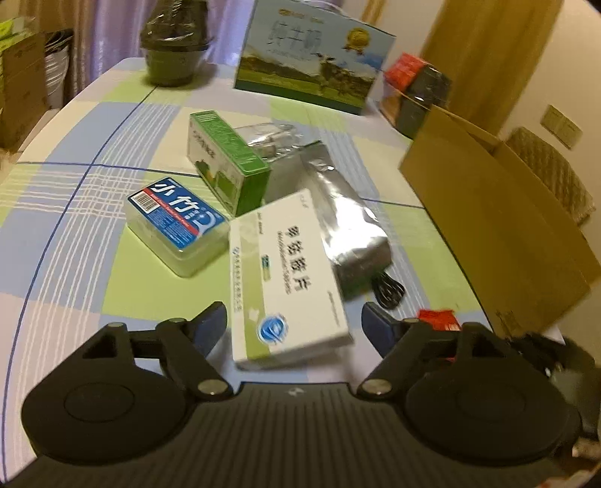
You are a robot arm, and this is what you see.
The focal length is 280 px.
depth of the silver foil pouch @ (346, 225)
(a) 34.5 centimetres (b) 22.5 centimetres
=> b
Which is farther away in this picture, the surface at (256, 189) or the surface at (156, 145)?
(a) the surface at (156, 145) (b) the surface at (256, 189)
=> a
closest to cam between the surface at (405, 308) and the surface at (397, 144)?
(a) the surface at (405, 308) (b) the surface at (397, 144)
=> a
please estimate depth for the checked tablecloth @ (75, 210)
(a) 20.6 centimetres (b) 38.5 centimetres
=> a
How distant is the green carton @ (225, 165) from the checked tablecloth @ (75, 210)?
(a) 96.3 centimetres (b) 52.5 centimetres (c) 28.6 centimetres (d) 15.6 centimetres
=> d
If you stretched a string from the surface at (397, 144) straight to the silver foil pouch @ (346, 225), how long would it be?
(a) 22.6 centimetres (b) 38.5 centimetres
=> b
